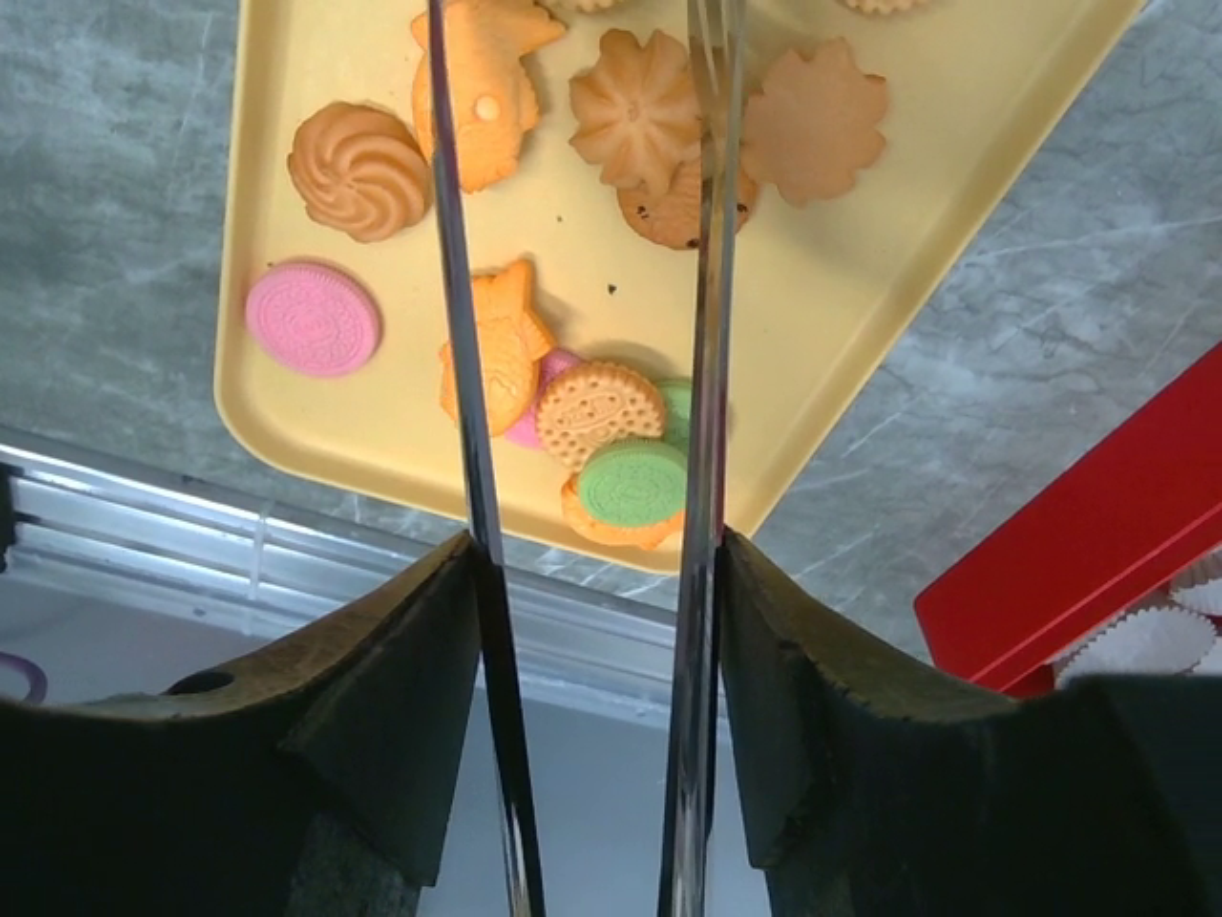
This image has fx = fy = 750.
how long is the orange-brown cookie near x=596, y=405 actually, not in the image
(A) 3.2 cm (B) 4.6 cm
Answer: (B)
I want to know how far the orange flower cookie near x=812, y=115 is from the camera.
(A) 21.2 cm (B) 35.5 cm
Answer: (A)
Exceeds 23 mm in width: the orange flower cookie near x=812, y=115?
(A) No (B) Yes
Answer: (B)
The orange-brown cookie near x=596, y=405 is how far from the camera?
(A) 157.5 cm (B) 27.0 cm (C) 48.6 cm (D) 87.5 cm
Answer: (B)
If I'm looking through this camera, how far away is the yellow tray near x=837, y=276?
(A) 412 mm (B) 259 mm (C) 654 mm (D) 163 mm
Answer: (B)
